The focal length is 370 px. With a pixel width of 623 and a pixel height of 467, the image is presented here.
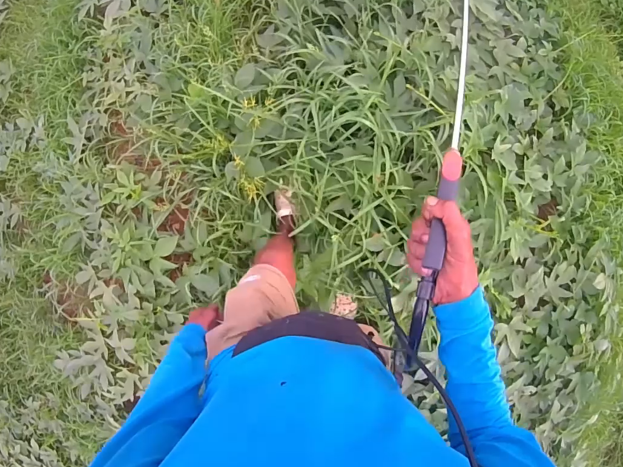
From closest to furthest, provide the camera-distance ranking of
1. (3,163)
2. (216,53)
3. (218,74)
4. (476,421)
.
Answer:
(476,421), (218,74), (216,53), (3,163)

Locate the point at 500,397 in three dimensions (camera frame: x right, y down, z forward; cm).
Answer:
(23.3, 20.0, 38.0)

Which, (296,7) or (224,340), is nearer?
(224,340)

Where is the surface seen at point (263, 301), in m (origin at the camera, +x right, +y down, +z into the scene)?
(-0.093, 0.132, 0.710)

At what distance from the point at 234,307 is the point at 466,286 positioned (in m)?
0.459

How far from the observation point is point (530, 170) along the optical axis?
99.8 cm

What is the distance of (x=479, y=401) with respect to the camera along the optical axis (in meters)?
0.372

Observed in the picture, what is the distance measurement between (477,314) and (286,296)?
46.2 centimetres

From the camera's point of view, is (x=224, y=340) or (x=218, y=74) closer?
(x=224, y=340)

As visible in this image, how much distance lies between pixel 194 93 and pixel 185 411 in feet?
3.112

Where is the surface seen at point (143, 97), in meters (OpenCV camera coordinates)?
(-0.544, -0.446, 1.065)

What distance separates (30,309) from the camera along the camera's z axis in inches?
47.88

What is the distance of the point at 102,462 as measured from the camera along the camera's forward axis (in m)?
0.265

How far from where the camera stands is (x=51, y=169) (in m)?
1.173

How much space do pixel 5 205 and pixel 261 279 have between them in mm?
1373

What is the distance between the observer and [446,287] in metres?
0.394

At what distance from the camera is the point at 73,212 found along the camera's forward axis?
3.760 ft

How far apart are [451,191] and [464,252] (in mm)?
68

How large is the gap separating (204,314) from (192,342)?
0.243 ft

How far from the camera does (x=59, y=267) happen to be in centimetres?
114.7

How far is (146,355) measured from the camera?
1.127 metres

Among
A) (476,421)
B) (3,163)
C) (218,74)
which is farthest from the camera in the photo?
(3,163)
